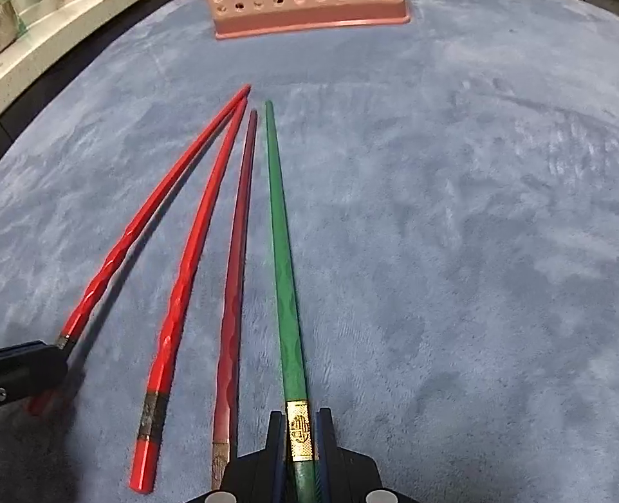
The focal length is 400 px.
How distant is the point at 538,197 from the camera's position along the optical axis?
171 millimetres

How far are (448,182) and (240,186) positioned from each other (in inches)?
4.05

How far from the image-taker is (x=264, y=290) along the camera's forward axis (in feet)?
0.54

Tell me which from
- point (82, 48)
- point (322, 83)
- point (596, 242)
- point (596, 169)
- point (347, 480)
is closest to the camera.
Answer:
point (347, 480)

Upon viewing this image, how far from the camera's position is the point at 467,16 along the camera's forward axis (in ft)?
1.05

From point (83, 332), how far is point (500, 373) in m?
0.18

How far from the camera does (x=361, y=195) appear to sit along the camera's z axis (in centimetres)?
18.7

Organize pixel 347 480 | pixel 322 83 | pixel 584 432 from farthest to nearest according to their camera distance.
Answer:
pixel 322 83 > pixel 584 432 > pixel 347 480

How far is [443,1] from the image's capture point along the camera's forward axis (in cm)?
35.1

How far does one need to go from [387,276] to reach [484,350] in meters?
0.05

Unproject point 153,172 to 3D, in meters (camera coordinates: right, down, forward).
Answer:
(-0.095, -0.052, 0.231)

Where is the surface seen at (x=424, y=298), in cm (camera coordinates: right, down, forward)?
(4.4, 1.7, 14.9)

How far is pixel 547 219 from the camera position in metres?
0.16

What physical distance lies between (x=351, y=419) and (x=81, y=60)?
63.2 cm

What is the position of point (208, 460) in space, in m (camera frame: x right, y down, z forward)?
(-0.036, 0.073, 0.124)

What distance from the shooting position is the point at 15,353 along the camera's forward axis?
0.12 m

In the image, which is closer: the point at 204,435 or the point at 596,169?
the point at 204,435

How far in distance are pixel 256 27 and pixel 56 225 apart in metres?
0.25

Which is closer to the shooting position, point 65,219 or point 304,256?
point 304,256

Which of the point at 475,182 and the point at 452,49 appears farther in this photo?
the point at 452,49

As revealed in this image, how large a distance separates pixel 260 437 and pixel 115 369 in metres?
0.07

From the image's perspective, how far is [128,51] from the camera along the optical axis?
0.41 meters

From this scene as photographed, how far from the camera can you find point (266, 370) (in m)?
0.14
